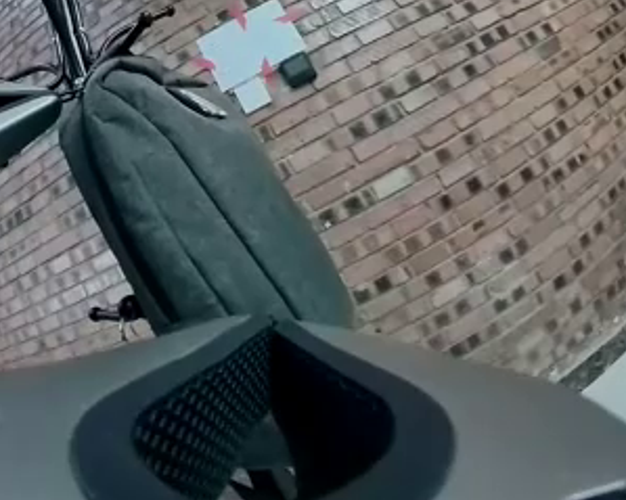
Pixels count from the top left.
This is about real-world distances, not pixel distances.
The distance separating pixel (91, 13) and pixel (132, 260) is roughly 47.3 inches.
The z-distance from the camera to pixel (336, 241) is 35.7 inches.
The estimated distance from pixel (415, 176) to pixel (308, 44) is 19.7 inches.
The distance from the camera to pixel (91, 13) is 29.9 inches.
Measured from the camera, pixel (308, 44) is 31.5 inches away.
